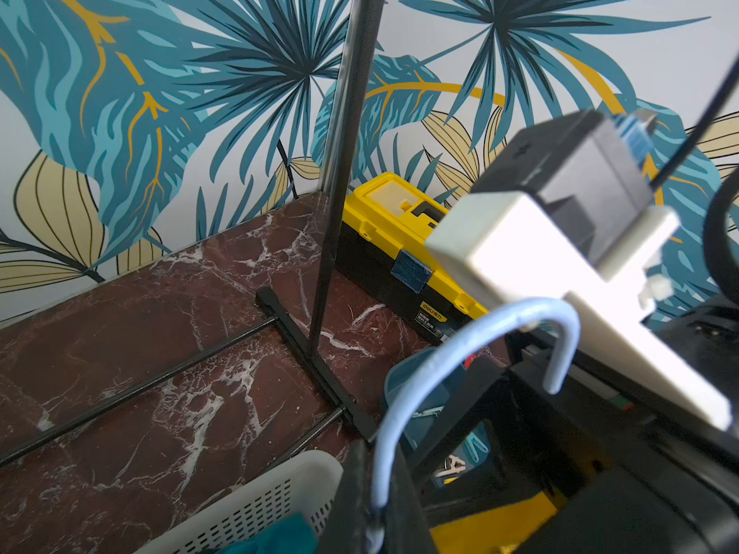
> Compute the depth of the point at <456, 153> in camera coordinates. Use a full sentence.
In camera coordinates, the point at <456, 153> has a depth of 24.8 in.
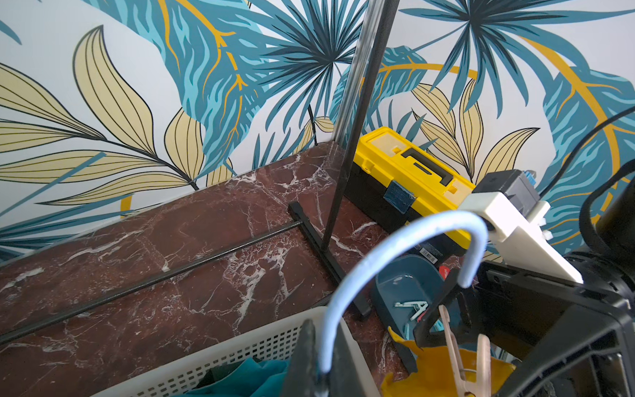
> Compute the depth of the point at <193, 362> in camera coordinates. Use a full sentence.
In camera coordinates, the point at <193, 362> has a depth of 12.4 in.
